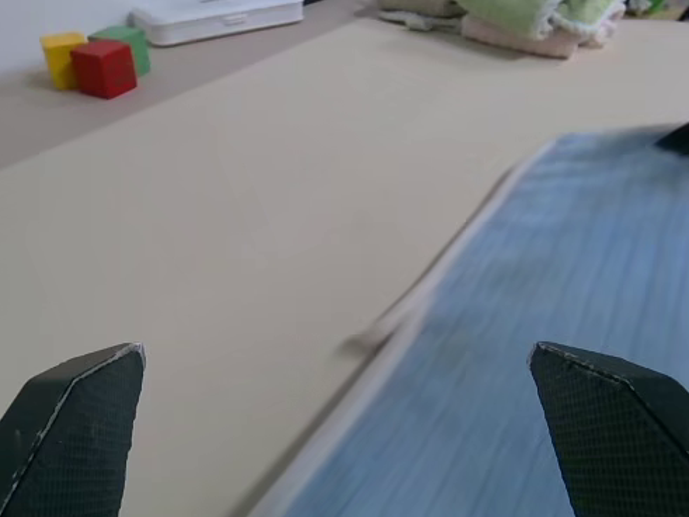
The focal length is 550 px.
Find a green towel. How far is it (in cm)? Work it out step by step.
Location: (528, 6)
Edges: (462, 7), (622, 7)
Apparent size = 622 - 462 = 160 px
Real size ≈ 16.8 cm
Distance from the camera = focal length · real size / apparent size = 550 · 16.8 / 160 = 57.8 cm
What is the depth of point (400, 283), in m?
0.275
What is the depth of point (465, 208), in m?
0.329
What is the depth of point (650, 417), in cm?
6.8
